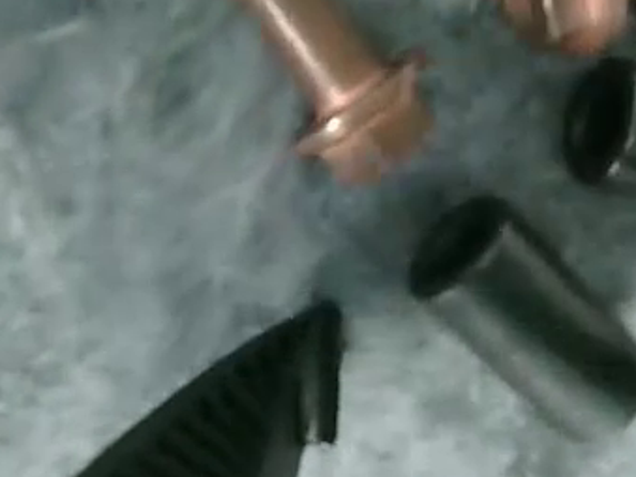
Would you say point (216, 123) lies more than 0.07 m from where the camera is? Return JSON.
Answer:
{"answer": true}
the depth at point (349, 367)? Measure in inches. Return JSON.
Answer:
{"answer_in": 4.8}
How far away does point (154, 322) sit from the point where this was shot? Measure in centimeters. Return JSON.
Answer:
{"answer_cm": 11.3}
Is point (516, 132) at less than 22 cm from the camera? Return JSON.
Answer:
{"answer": true}
